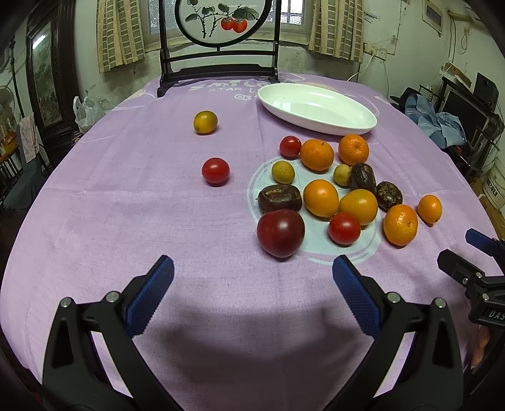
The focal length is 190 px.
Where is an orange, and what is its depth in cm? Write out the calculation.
Position in the image: (319, 193)
Edges: (321, 179), (321, 217)
Span in pixels = 217 - 179 = 38 px
Real span: about 3.6 cm
Distance from the camera = focal length * real span / span in pixels = 190 * 3.6 / 38 = 18.0 cm
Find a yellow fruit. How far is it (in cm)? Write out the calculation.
Position in the image: (283, 171)
Edges: (271, 172), (294, 172)
Span in pixels = 294 - 271 = 23 px
Real span: about 2.6 cm
Distance from the camera = focal length * real span / span in pixels = 190 * 2.6 / 23 = 21.5 cm
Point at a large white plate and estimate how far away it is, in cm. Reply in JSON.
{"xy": [311, 107], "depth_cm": 38.5}
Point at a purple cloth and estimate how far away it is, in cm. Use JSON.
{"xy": [246, 331], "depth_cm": 11.6}
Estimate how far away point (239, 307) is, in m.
0.129
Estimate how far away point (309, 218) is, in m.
0.187
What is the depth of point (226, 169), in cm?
20.8
